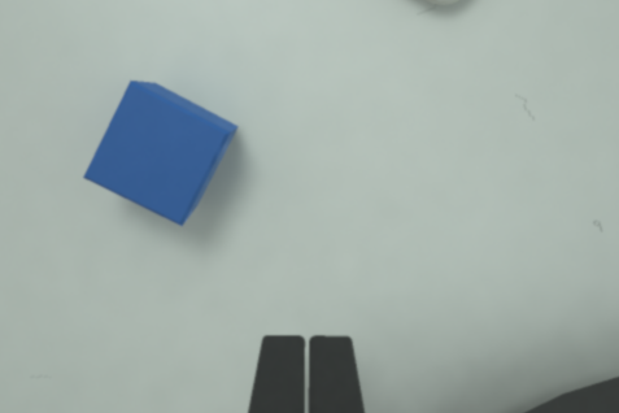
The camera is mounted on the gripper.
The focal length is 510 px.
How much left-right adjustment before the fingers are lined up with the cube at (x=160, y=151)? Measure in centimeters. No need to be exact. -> Left: 4 cm.
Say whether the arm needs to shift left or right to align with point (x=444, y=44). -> Right.
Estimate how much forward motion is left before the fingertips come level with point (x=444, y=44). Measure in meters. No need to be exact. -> 0.04 m.
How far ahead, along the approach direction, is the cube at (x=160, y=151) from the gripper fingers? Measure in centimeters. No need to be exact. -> 1 cm.
